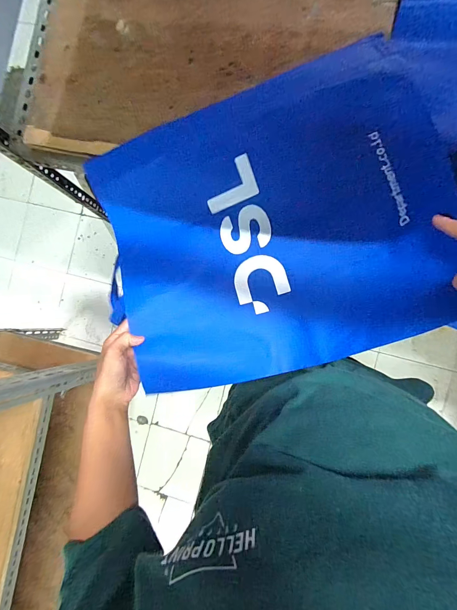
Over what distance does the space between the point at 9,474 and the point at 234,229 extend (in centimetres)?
74.3

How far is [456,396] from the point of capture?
1282mm

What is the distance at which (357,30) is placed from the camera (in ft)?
1.54

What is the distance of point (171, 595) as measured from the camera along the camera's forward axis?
0.19 metres

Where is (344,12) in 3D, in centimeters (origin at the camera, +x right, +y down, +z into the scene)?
(17.5, -44.3, 48.0)

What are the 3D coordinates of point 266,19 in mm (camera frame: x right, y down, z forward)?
(59, -448, 490)

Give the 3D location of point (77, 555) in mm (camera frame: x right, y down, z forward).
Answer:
(-175, 290, 332)

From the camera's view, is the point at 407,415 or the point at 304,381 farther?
the point at 304,381

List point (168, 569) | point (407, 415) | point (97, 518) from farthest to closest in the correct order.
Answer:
point (97, 518), point (407, 415), point (168, 569)

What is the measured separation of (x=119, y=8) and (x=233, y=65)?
0.750 feet

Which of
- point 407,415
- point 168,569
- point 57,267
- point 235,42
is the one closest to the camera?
point 168,569

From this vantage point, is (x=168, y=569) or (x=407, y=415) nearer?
(x=168, y=569)

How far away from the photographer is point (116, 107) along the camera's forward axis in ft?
1.67

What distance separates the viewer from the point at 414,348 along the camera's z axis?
1296mm

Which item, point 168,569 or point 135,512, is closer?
point 168,569

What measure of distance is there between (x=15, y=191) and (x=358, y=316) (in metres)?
1.69

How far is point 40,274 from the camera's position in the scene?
4.866ft

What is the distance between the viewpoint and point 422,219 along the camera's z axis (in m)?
0.39

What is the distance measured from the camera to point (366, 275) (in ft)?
1.40

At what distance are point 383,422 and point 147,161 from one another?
0.50 m

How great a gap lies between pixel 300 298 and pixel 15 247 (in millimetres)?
1585

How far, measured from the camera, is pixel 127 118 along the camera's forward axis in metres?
0.51

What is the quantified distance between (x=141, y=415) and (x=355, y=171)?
1.36 meters
